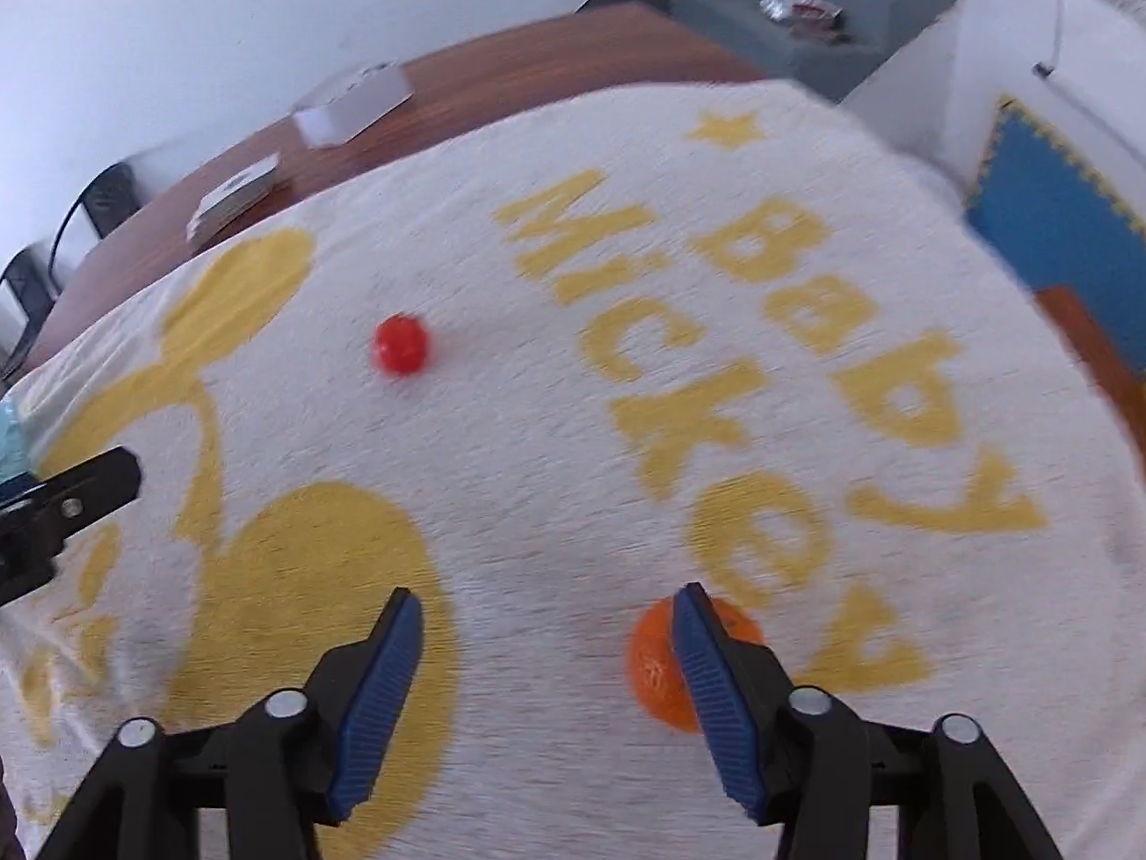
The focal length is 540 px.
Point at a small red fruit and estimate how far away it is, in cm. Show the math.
Location: (399, 344)
Endpoints: (400, 314), (400, 375)
Size in pixels = 375 - 314 = 61 px
Real size ≈ 2.7 cm
Depth = focal length · real size / size in pixels = 540 · 2.7 / 61 = 23.9 cm
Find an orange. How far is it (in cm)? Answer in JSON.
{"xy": [652, 669], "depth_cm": 12.7}
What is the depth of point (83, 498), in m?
0.116
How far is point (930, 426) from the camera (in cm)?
16.3
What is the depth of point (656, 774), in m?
0.133
